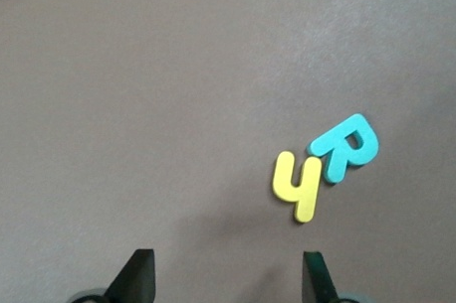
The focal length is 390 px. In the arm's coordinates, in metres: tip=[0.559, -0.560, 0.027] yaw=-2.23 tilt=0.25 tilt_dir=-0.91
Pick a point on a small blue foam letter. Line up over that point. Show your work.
Small blue foam letter: pixel (332, 144)
Where the gripper would land: (228, 265)
Error right in the picture ≈ 0.055 m
Error up in the picture ≈ 0.060 m
Picture right, in the arm's axes = (cos(yaw), sin(yaw)) = (cos(-2.23), sin(-2.23)) = (-0.612, -0.790)
Picture up, in the arm's axes = (-sin(yaw), cos(yaw)) = (0.790, -0.612)
Move = error right × picture right + error up × picture up = 0.055 × (-0.612, -0.790) + 0.060 × (0.790, -0.612) = (0.014, -0.080) m
Goal = tip + move = (0.559, -0.560) + (0.014, -0.080) = (0.573, -0.640) m
Length of the move = √(0.014² + (-0.080)²) = 0.081 m
Lined up before moving (within 0.02 m)? 0.081 ≥ 0.02, so no
